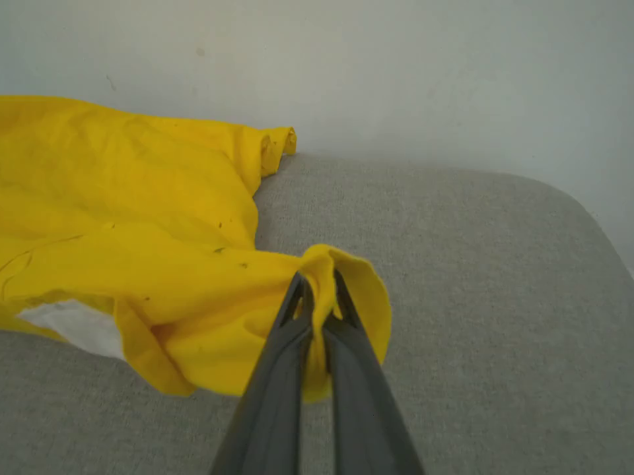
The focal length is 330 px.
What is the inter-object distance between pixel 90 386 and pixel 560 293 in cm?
33.4

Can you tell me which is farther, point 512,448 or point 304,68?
point 304,68

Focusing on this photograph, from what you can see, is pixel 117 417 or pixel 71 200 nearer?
pixel 117 417

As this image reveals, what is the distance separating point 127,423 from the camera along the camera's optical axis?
0.552 ft

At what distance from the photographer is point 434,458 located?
0.568ft

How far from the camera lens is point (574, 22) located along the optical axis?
0.307 metres

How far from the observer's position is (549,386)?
20.6 cm

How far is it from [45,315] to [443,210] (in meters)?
0.305

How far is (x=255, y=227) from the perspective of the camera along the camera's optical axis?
24.7cm

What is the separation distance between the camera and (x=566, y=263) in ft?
0.929

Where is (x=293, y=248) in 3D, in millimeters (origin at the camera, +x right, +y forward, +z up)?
(-18, 252, -8)

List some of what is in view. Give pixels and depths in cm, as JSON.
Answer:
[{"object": "garment", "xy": [77, 218], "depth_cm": 22.7}, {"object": "pale wall", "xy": [426, 72], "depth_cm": 36.3}]

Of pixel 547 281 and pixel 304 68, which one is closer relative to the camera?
pixel 547 281

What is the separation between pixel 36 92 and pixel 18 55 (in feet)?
0.170

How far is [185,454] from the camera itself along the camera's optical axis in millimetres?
162

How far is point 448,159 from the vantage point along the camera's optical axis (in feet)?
1.504

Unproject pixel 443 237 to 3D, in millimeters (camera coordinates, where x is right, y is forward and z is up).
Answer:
(109, 280, 0)

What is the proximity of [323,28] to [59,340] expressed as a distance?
0.353m
